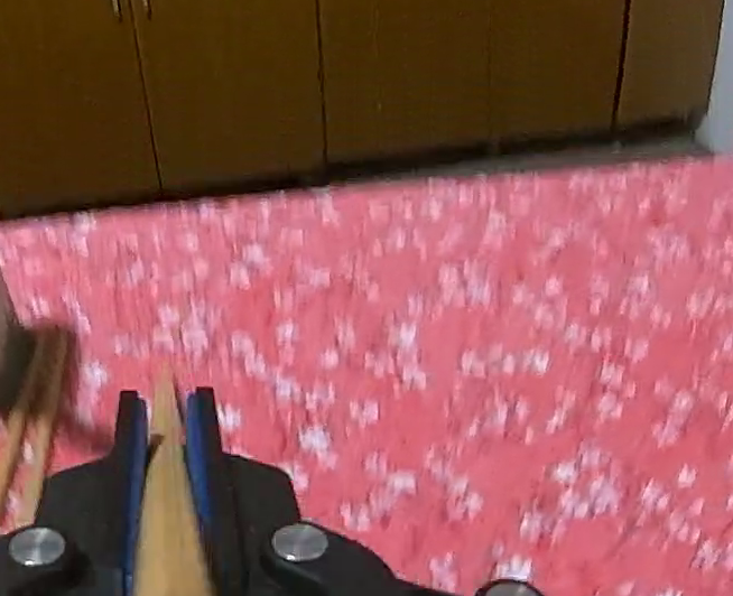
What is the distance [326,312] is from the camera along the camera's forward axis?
33.9 centimetres

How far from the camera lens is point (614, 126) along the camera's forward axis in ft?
5.726

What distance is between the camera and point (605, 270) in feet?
1.230

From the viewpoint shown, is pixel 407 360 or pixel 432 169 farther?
pixel 432 169

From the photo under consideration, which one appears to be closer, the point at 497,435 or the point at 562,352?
the point at 497,435

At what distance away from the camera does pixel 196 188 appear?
150.2cm

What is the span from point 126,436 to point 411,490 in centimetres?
17.7

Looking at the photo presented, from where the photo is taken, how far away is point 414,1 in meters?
1.370

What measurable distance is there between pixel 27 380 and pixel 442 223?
244mm

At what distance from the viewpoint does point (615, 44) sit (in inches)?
62.11

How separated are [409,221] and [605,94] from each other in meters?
1.478

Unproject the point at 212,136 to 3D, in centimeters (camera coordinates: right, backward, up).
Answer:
(-32.6, -143.2, 35.0)

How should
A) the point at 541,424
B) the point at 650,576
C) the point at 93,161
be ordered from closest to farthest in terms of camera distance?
the point at 650,576
the point at 541,424
the point at 93,161

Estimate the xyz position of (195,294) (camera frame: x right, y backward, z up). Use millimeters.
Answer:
(-87, -343, 2)

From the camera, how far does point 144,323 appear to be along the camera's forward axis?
0.324 meters

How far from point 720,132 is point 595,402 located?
183.4 centimetres

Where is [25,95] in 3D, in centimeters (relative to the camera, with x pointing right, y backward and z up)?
(-68.3, -123.6, 41.6)

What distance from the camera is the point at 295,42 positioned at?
135.1cm

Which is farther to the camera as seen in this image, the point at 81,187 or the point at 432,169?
the point at 432,169

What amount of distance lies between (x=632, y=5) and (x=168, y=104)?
115.5 cm

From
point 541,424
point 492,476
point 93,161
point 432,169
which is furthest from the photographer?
point 432,169

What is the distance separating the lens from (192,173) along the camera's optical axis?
4.826 ft

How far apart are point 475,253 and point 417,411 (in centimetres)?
12.1
